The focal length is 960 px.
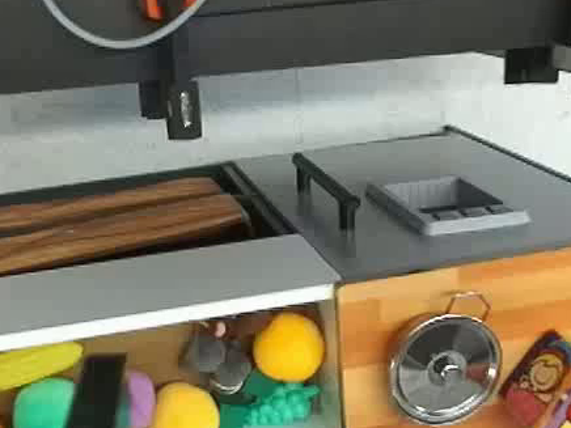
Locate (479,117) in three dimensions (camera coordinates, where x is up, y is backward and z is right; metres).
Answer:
(0.139, -1.426, 0.281)

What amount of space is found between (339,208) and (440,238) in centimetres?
12.5

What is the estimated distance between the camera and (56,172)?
1307 mm

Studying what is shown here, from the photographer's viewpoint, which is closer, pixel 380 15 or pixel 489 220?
pixel 380 15

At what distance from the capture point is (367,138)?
4.592 feet

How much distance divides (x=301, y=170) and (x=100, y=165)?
1.034ft

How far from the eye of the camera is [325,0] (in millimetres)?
720

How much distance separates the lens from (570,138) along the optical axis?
1468 millimetres

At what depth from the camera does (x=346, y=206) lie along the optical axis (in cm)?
98.0

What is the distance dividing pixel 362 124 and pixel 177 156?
268 mm

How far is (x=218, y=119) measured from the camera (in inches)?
52.67

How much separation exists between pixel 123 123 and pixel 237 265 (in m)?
0.490

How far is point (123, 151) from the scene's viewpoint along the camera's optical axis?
1315mm

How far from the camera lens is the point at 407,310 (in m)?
0.823

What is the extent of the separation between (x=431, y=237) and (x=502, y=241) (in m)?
0.066

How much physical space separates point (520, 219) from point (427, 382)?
7.72 inches

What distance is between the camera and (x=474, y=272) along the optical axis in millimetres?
828

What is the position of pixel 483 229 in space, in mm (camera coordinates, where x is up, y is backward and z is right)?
(-16, -918, 186)

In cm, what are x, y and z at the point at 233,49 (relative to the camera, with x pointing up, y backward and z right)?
(12.1, -72.1, -3.9)
